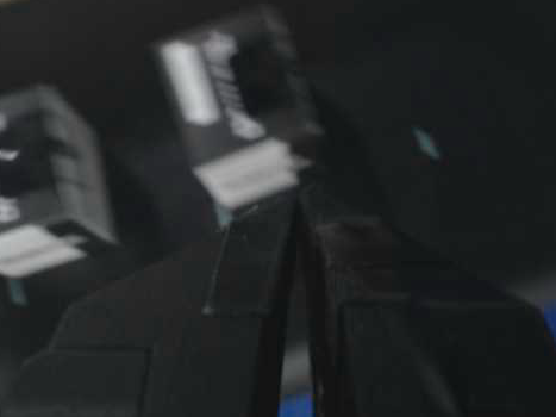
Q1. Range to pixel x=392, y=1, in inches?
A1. about 14.5 in

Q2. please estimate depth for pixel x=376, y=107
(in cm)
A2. about 35.1 cm

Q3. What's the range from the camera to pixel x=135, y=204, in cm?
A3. about 35.2 cm

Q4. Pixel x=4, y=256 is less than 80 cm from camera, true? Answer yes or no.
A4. yes

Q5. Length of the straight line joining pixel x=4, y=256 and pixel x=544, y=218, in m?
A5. about 0.226 m

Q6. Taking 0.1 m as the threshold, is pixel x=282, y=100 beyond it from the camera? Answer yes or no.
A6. yes

